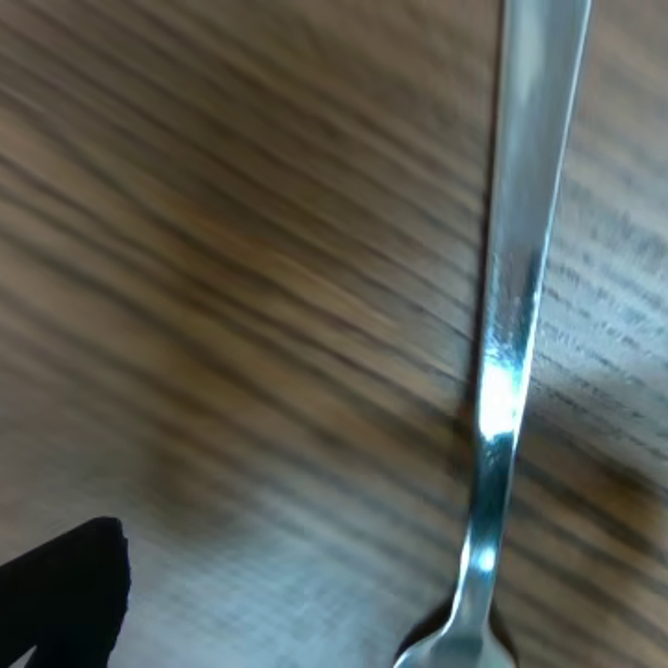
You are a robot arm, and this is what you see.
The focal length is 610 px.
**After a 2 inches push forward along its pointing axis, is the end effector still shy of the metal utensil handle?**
no

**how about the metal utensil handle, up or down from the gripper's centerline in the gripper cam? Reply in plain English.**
Needs to go up.

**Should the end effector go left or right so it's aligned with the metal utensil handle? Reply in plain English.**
The metal utensil handle? right.

